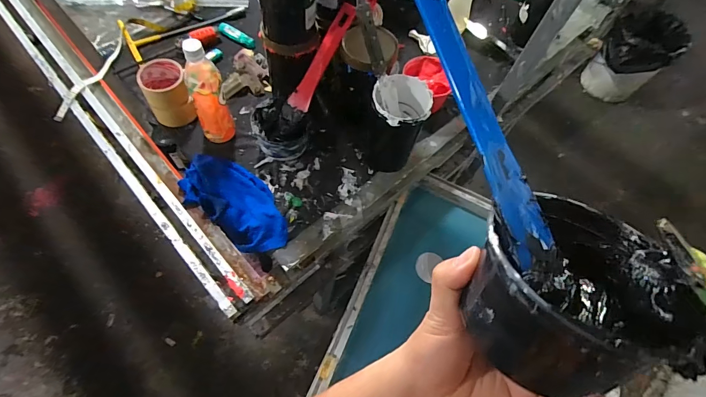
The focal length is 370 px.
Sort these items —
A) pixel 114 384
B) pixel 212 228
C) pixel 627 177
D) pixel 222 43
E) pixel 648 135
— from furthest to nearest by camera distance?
pixel 648 135
pixel 627 177
pixel 114 384
pixel 222 43
pixel 212 228

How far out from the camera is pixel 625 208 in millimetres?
1871

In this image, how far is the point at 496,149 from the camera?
0.796 feet

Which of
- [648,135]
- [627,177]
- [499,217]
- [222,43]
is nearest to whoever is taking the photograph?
[499,217]

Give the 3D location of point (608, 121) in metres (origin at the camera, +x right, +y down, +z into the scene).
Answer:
(1.404, -0.421, 2.146)

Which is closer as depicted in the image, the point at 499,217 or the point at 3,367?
the point at 499,217

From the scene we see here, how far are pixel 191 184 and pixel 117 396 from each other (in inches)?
42.12

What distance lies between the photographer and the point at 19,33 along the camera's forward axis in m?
0.838

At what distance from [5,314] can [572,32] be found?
229.0cm

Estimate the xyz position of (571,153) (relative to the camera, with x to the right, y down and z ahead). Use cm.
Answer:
(110.1, -22.6, 195.2)

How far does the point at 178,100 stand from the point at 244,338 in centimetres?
100.5

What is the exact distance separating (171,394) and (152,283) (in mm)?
431

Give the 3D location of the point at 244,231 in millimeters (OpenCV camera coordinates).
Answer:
(-205, 64, 696)

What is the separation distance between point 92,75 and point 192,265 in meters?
0.556

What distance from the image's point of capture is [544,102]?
7.133ft

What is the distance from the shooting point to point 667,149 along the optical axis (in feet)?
6.941

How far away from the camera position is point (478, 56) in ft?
3.098

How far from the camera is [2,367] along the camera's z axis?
1.370 metres

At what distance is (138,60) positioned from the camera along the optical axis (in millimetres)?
861

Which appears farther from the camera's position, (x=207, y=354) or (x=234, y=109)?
(x=207, y=354)

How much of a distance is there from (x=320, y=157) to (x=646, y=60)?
1.881m

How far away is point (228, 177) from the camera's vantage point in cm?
70.5

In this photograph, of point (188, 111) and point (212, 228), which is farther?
point (188, 111)
